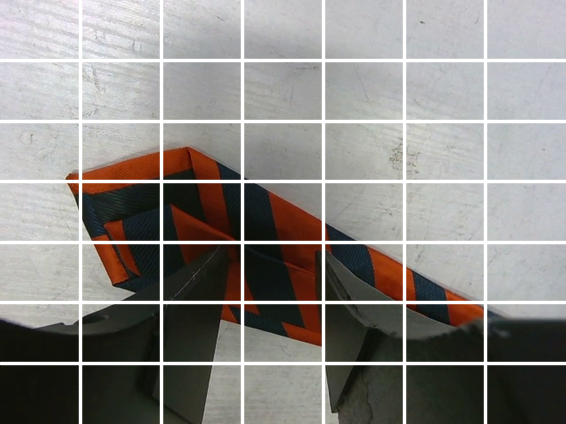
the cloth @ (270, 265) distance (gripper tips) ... 1.5 cm
